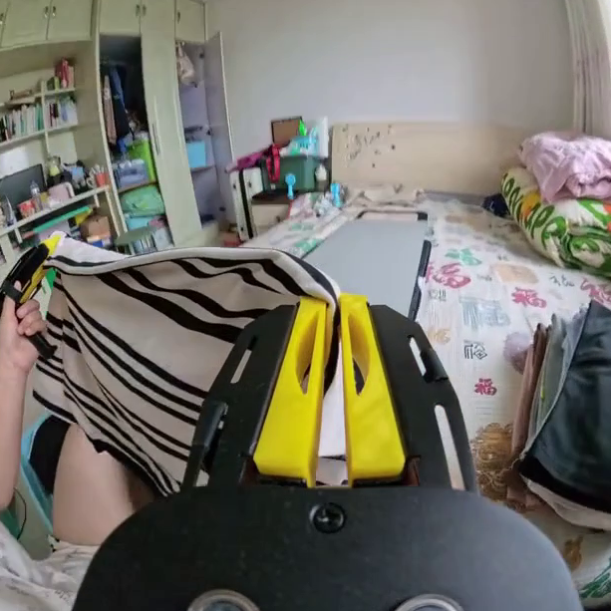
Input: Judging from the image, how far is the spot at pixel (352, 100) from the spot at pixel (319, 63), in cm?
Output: around 58 centimetres
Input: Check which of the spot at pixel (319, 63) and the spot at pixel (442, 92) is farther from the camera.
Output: the spot at pixel (319, 63)
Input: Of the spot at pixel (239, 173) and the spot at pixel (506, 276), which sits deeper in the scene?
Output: the spot at pixel (239, 173)
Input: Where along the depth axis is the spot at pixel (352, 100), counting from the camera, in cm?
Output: around 241 centimetres
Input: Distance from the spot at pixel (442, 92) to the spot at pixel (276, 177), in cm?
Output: around 187 centimetres
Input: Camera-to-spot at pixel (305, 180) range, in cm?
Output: around 265 centimetres
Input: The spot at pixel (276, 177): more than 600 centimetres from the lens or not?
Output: no
